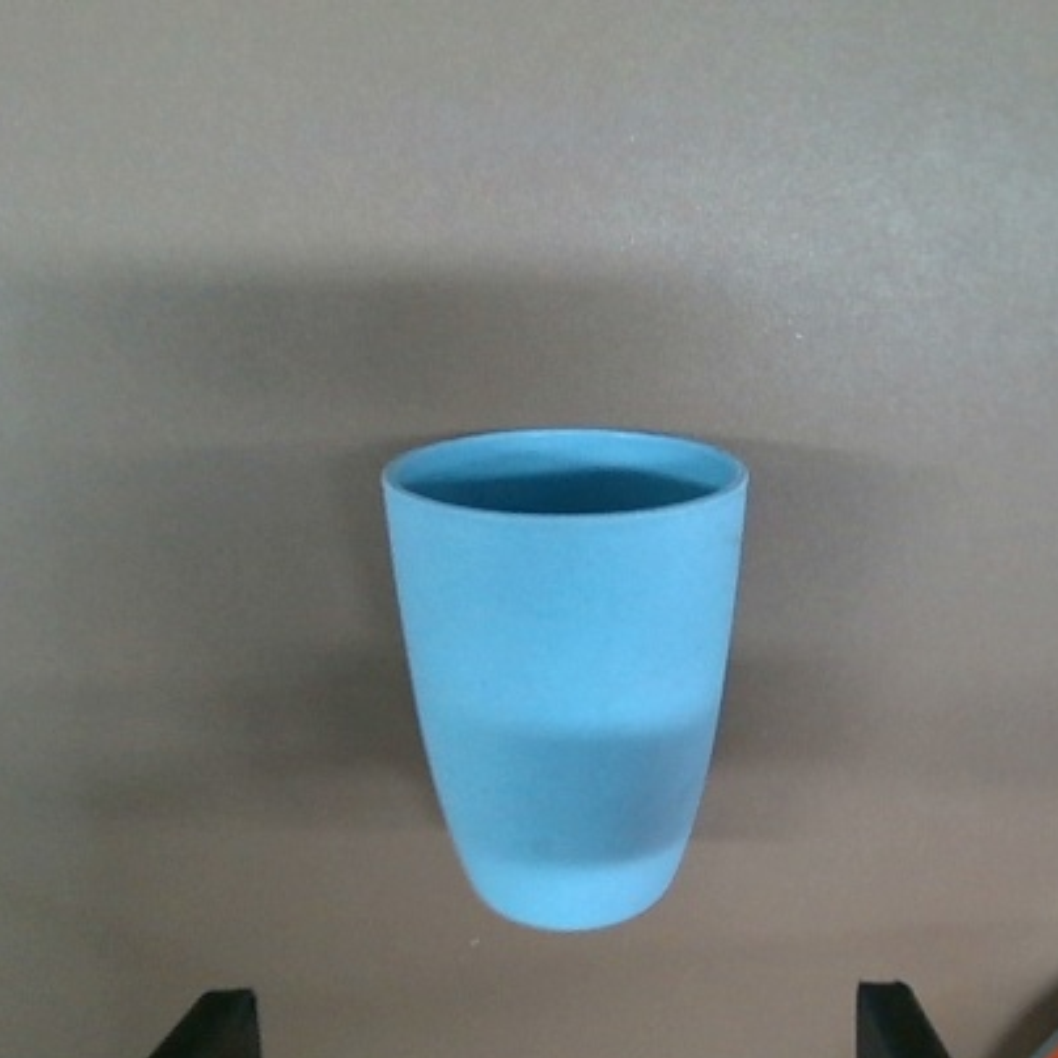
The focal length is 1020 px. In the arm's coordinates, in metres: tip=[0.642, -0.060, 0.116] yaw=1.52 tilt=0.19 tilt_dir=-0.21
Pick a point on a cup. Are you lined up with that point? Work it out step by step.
Cup: at (561, 692)
Going straight down, the gripper lands at: (583, 821)
Offset right in the picture ≈ -0.004 m
Offset up in the picture ≈ 0.033 m
Picture right, in the arm's axes = (cos(yaw), sin(yaw)) = (cos(1.52), sin(1.52)) = (0.051, 0.999)
Picture up, in the arm's axes = (-sin(yaw), cos(yaw)) = (-0.999, 0.051)
Move = offset right × picture right + offset up × picture up = -0.004 × (0.051, 0.999) + 0.033 × (-0.999, 0.051) = (-0.033, -0.002) m
Goal = tip + move = (0.642, -0.060) + (-0.033, -0.002) = (0.609, -0.062) m
Distance to move = √((-0.033)² + (-0.002)²) = 0.033 m
Lined up (within 0.02 m)? 0.033 ≥ 0.02, so no
